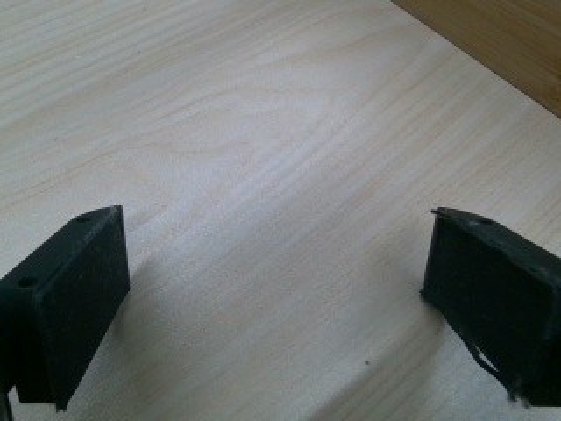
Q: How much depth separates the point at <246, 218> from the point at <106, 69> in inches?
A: 1.0
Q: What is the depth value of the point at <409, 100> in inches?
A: 5.9
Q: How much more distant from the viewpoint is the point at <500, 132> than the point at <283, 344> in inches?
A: 1.7
